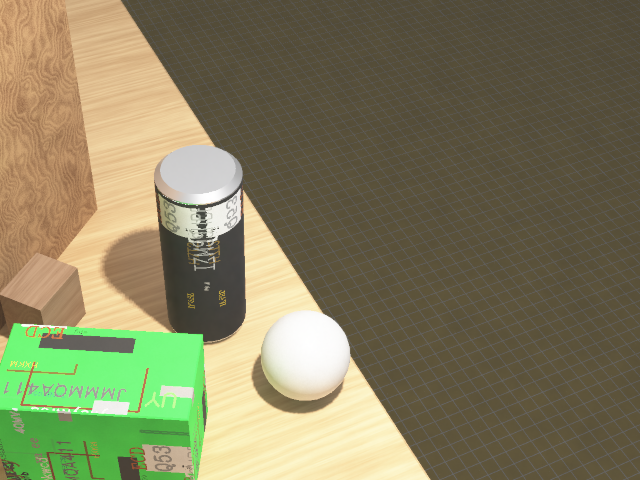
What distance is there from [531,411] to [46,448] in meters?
1.32

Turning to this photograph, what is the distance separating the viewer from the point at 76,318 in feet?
2.33

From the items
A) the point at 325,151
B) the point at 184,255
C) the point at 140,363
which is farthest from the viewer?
the point at 325,151

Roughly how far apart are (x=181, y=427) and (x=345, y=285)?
1.43 m

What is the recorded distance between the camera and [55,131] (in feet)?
2.31

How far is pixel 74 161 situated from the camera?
0.74 m

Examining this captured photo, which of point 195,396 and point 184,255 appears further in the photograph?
point 184,255

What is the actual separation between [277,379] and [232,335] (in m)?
0.08

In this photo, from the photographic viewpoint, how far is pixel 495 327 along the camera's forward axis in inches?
76.21

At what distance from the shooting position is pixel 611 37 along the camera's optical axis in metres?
2.63

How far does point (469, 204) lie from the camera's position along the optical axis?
7.123 feet

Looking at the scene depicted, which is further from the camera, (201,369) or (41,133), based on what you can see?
(41,133)

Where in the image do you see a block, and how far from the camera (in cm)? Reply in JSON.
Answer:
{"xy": [44, 294], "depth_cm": 67.2}

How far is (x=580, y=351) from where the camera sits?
6.240 ft

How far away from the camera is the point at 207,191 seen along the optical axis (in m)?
0.61

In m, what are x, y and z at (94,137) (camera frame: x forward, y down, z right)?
(0.855, -0.083, -0.183)

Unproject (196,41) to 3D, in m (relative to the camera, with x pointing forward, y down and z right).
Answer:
(2.553, -0.481, -0.299)

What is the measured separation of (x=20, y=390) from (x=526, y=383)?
4.532ft

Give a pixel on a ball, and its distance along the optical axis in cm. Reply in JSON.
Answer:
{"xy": [305, 355], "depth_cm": 63.8}
